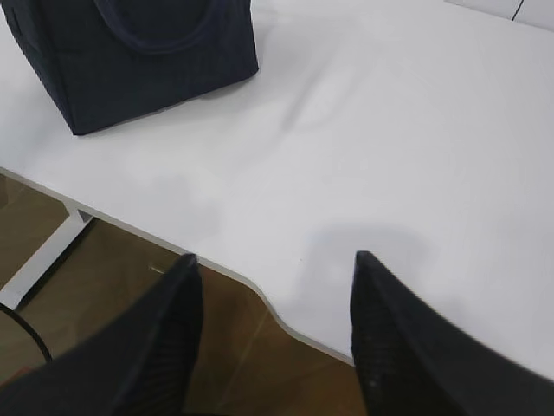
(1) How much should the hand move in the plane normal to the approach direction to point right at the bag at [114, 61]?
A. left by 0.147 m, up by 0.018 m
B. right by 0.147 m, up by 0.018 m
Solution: A. left by 0.147 m, up by 0.018 m
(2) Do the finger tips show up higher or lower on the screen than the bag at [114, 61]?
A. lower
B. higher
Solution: A. lower
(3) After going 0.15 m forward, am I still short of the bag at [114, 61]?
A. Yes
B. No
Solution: A. Yes
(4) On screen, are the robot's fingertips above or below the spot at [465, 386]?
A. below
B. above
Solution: B. above
